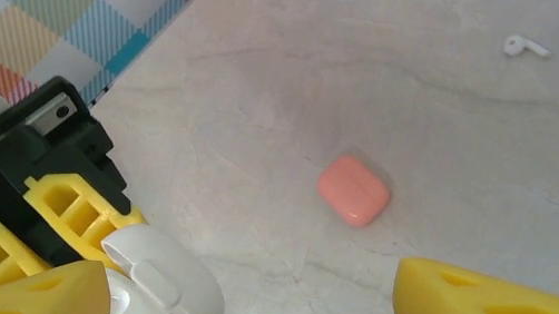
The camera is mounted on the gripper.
To place the white earbud @ (523, 47) at the coral-pink case @ (353, 189), the robot would have to move it horizontally to the left in the image.
direction to move the white earbud @ (523, 47) to reach the open case @ (160, 305), left or right: left
In image terms, the vertical direction the coral-pink case @ (353, 189) must move to reach the white earbud @ (523, 47) is up.
Relative to the white earbud @ (523, 47), the open case @ (160, 305) in camera depth is closer.
toward the coral-pink case @ (353, 189), the camera-relative depth direction for the open case @ (160, 305): farther
The answer for where the open case @ (160, 305) is vertically in the image relative to the white earbud @ (523, 47) is down.
